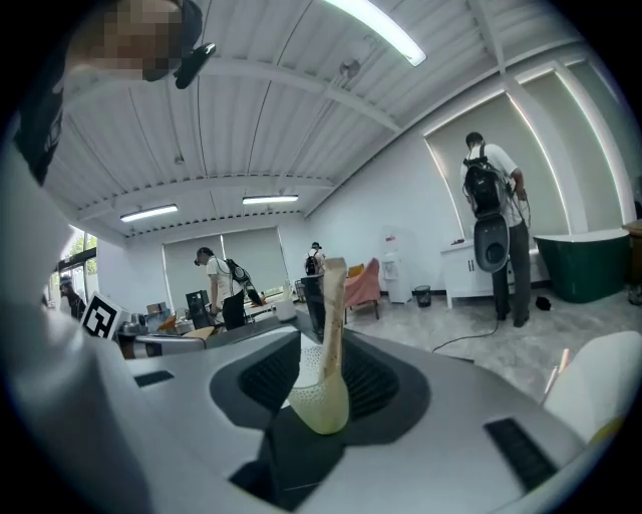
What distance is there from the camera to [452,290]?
1540 mm

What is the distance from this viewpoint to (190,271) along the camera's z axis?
3360mm

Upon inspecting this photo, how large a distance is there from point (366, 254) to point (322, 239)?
168.2 cm

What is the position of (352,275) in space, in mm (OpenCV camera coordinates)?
(673, 419, 3476)

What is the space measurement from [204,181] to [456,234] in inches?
166.22

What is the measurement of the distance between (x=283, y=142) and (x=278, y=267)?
11.317ft

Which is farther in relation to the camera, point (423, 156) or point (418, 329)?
point (423, 156)

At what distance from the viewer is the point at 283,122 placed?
1.621 metres

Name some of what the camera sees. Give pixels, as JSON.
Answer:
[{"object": "toothbrush", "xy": [322, 397]}]

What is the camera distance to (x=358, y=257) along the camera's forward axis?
3.568 m

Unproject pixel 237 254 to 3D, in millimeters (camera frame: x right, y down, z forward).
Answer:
(-2524, -92, 4061)

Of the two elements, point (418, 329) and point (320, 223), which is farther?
point (320, 223)

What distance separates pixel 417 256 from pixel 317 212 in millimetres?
3133

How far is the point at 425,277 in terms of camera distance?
2330 mm

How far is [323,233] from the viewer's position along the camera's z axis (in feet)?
14.825

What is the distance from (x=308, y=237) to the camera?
5.036 metres

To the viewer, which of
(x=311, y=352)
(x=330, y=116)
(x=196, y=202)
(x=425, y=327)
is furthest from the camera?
(x=196, y=202)

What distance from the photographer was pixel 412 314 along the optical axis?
73.30 inches
